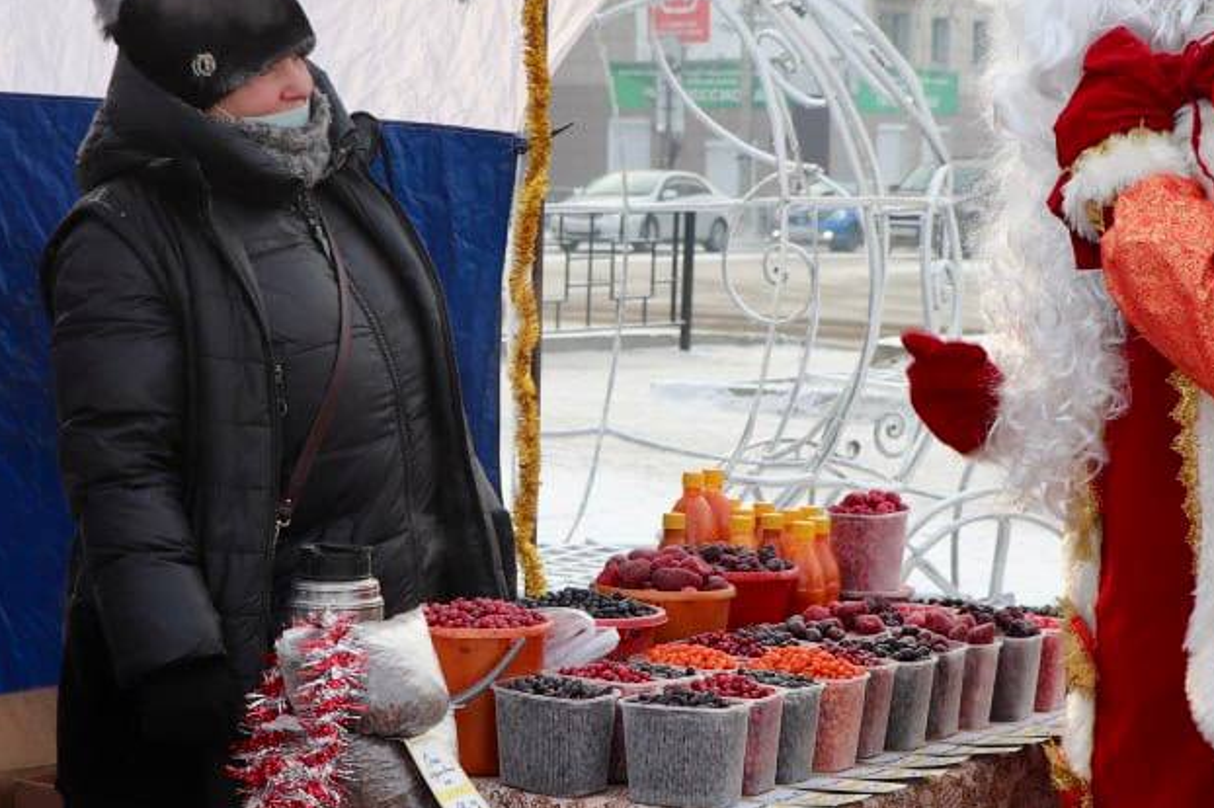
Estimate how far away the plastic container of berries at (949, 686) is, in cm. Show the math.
Endpoints: (950, 645), (942, 739)
Physical size ≈ 13.2 cm
Apparent size = sqrt((950 - 942)^2 + (739 - 645)^2) = 94 px
Focal length ≈ 2330 px
Distance = focal length * physical size / apparent size = 2330 * 13.2 / 94 = 327.2 cm
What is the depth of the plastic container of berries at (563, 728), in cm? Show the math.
Endpoints: (497, 735), (616, 735)
Physical size ≈ 14.5 cm
Apparent size = 616 - 497 = 119 px
Distance = focal length * physical size / apparent size = 2330 * 14.5 / 119 = 283.9 cm
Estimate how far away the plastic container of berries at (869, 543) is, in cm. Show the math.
Endpoints: (871, 488), (870, 598)
Physical size ≈ 18.1 cm
Apparent size = sqrt((871 - 870)^2 + (598 - 488)^2) = 110 px
Distance = focal length * physical size / apparent size = 2330 * 18.1 / 110 = 383.4 cm
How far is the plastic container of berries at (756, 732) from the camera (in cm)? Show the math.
Endpoints: (721, 670), (771, 789)
Physical size ≈ 15.6 cm
Apparent size = sqrt((771 - 721)^2 + (789 - 670)^2) = 129 px
Distance = focal length * physical size / apparent size = 2330 * 15.6 / 129 = 281.8 cm
